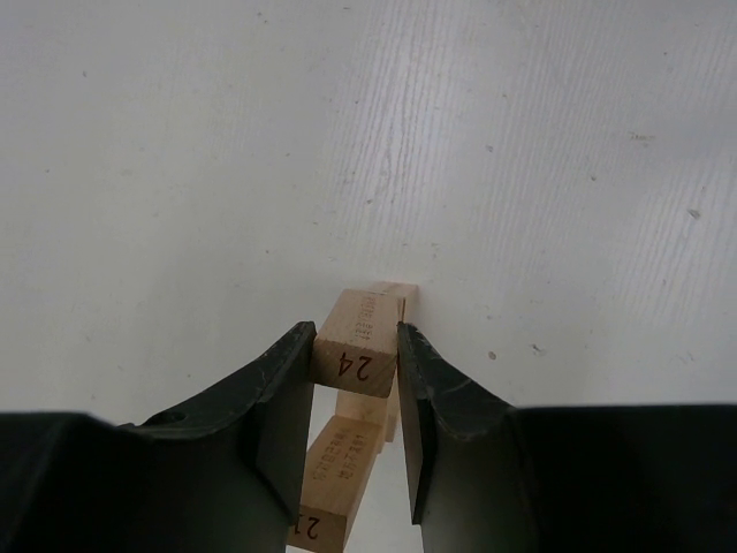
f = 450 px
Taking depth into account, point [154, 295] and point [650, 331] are 13 in apart.
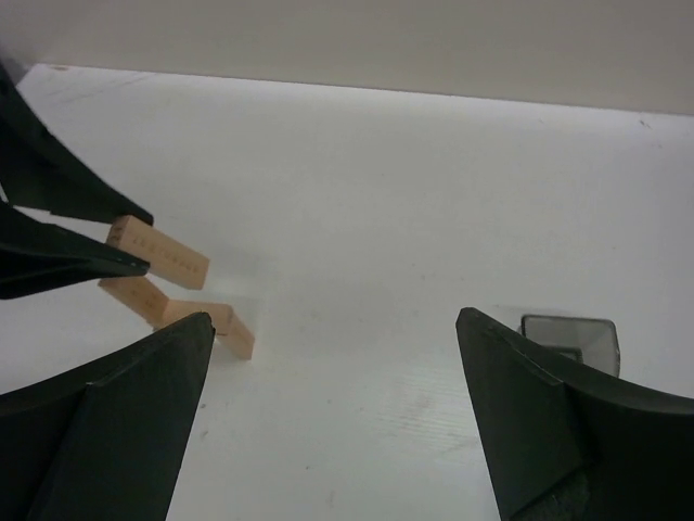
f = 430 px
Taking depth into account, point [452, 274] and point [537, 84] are 12 in apart.
